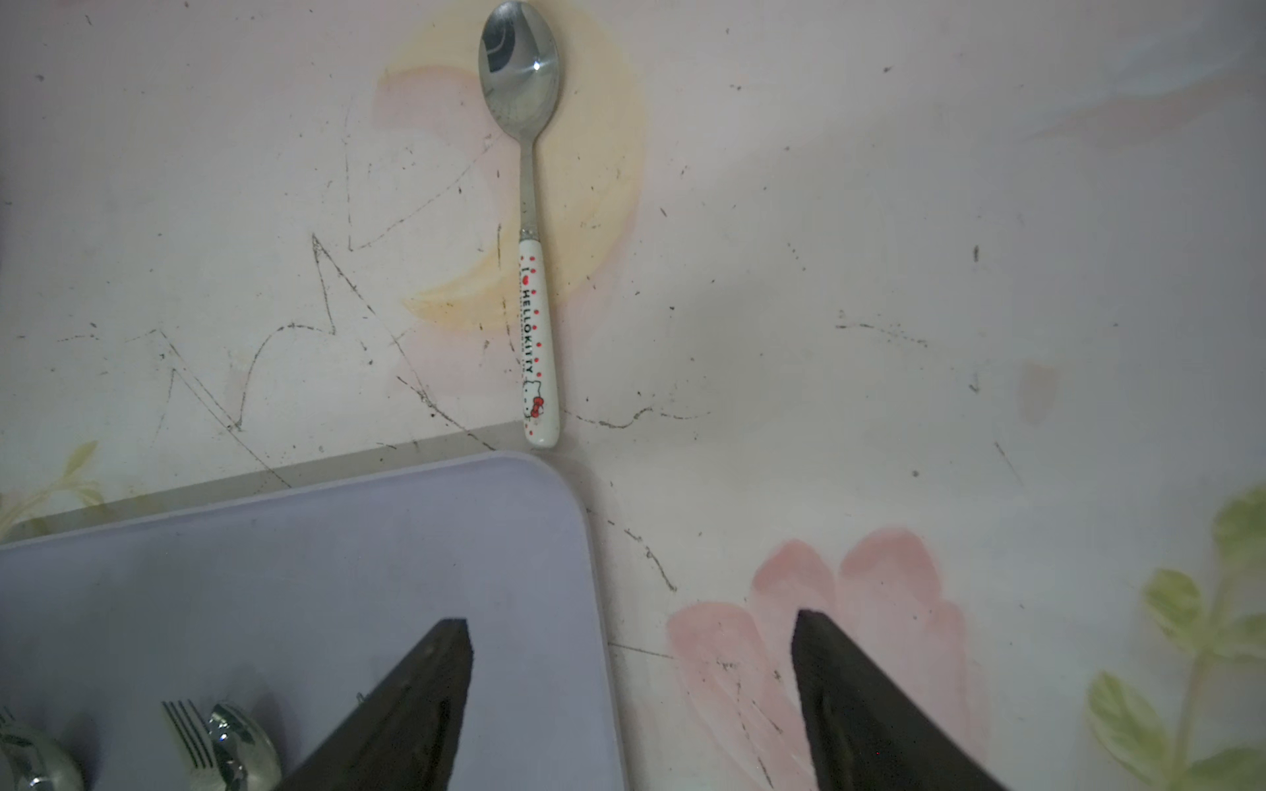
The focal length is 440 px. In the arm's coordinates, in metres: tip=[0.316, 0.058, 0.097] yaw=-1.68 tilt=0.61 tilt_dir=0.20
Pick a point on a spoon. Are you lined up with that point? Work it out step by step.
Spoon: at (521, 70)
Where the gripper would land if lowered straight down: (673, 549)
Error right in the image: about -0.058 m
Error up in the image: about 0.180 m
Image right, in the arm's axes = (cos(yaw), sin(yaw)) = (cos(-1.68), sin(-1.68)) = (-0.109, -0.994)
Image up, in the arm's axes = (-sin(yaw), cos(yaw)) = (0.994, -0.109)
Move = error right * image right + error up * image up = -0.058 * (-0.109, -0.994) + 0.180 * (0.994, -0.109) = (0.185, 0.038) m
Goal = tip + move = (0.316, 0.058) + (0.185, 0.038) = (0.501, 0.096) m
Distance to move = sqrt(0.185^2 + 0.038^2) = 0.189 m
Lined up (within 0.02 m)? 0.189 >= 0.02, so no
